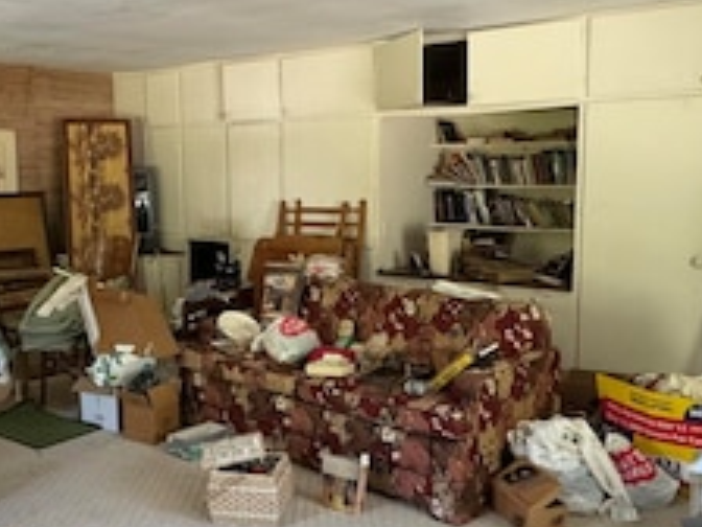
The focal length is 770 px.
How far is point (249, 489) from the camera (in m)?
3.062
